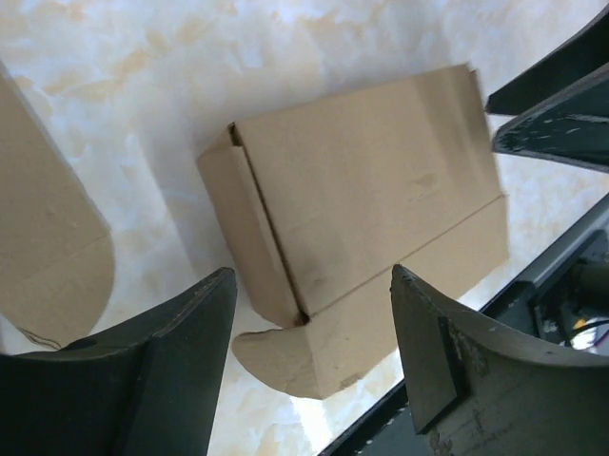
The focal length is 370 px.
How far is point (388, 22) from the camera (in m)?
0.267
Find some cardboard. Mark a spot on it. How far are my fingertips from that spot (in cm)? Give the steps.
Where the fingertips would meet: at (311, 276), depth ≈ 14.9 cm
Cardboard: at (335, 189), depth ≈ 17.6 cm
Forward = object depth - fingertip depth = 17.6 - 14.9 = 2.7 cm
Right of the fingertips ≈ 1.1 cm
Down from the fingertips ≈ -3.8 cm
Distance = √(forward² + right² + down²) = √(2.7² + 1.1² + (-3.8)²) = 4.8 cm
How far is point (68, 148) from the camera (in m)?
0.161
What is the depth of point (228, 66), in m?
0.201
